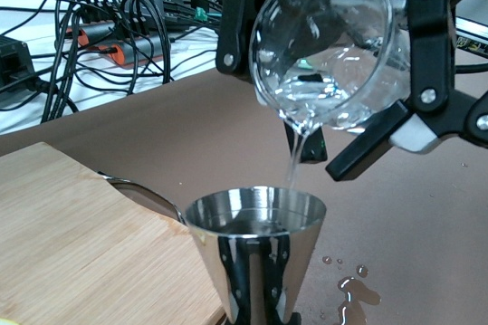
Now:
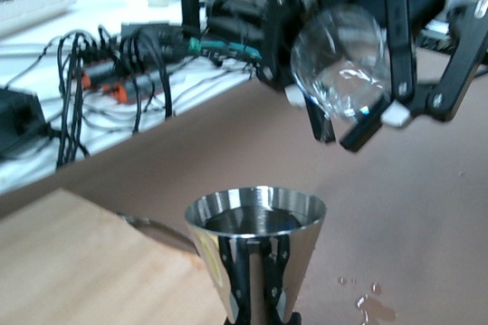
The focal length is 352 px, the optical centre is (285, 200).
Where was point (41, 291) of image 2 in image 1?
[5, 242]
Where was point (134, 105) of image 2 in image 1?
[131, 68]
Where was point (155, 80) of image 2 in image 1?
[155, 45]
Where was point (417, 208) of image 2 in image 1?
[414, 195]
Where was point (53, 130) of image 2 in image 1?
[42, 84]
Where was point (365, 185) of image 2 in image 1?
hidden
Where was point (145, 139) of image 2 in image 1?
[137, 102]
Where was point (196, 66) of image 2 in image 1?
[201, 37]
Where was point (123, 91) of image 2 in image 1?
[121, 54]
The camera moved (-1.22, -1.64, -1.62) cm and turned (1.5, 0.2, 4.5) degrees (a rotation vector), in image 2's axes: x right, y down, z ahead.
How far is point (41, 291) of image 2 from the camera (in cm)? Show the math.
Same point in image 1: (5, 242)
Lens distortion: small
Without the rotation = (5, 242) rotated by (-1.5, -0.2, -4.5) degrees = (6, 274)
Disparity in x = 6 - 41 = -35 px
Pixels from centre = 6 - 285 = -279 px
Depth = (focal length * move right - pixels from centre * move ahead) / disparity = (352 * (-1.22) - (-279) * (-1.62)) / (-35) = (-429.44 - 451.98) / (-35) = -881.42 / (-35) = 25.2 cm
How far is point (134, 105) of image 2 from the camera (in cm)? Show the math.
Same point in image 1: (131, 68)
Lens distortion: small
Without the rotation = (131, 68) rotated by (-1.5, -0.2, -4.5) degrees = (121, 91)
Disparity in y = 91 - 105 = -14 px
Pixels from centre = 91 - 200 = -109 px
Depth = (focal length * move down - pixels from centre * move ahead) / disparity = (352 * (-1.64) - (-109) * (-1.62)) / (-14) = (-577.28 - 176.58) / (-14) = -753.86 / (-14) = 53.8 cm
